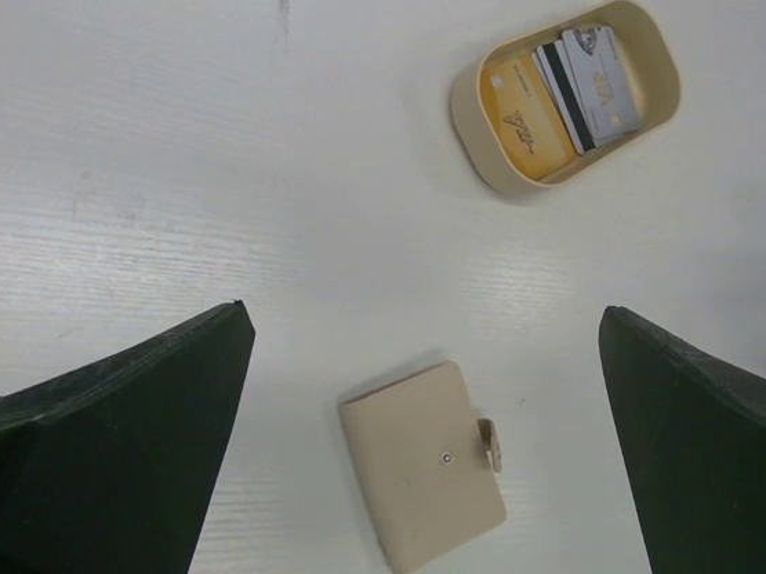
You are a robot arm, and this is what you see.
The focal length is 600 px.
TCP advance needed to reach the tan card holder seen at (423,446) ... 5.1 centimeters
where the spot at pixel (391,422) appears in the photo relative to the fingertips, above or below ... below
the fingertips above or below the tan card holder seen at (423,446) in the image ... above
